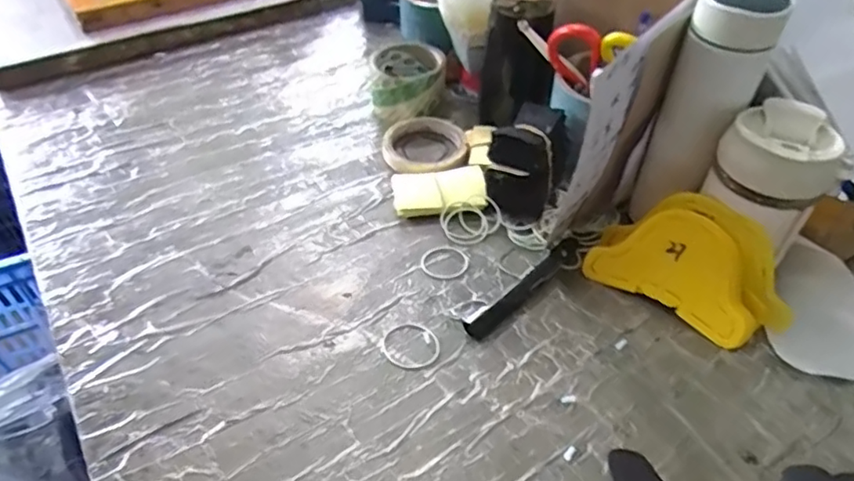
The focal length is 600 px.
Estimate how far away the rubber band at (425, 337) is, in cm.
49.9
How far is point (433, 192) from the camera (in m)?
0.615
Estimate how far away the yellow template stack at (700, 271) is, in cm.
51.4
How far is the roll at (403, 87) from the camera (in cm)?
72.9
